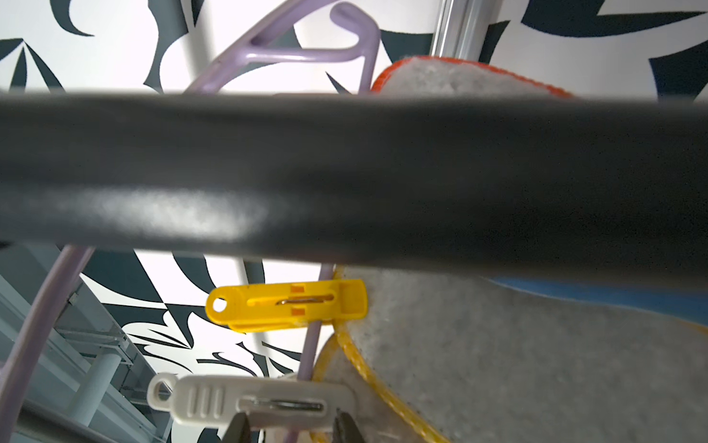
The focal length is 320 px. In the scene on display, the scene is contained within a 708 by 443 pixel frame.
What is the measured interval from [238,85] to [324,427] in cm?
29.1

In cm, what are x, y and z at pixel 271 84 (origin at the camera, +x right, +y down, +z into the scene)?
(-8.0, -12.0, 30.1)

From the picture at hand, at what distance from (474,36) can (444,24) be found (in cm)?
2.4

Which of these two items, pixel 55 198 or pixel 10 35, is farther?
pixel 10 35

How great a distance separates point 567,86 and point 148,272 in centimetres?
56.2

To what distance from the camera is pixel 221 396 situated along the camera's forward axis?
87 millimetres

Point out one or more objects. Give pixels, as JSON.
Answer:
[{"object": "white peg", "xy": [252, 404]}, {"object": "lilac hanger", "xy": [322, 0]}, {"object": "yellow peg", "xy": [287, 304]}, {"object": "black clothes rail", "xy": [302, 177]}, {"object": "grey-backed insole", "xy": [552, 402]}]

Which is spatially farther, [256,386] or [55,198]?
[256,386]

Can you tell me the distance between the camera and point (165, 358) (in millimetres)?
661

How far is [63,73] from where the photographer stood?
281mm

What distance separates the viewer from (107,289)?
498mm

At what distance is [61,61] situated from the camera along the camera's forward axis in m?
0.274

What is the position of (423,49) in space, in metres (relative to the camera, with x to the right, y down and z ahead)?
(0.054, -0.133, 0.294)

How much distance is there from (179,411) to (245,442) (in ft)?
0.088

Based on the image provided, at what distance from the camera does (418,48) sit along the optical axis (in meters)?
0.293

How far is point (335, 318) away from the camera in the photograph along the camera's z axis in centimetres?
10.3

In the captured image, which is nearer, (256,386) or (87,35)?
(256,386)

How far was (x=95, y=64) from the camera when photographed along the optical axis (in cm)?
27.7
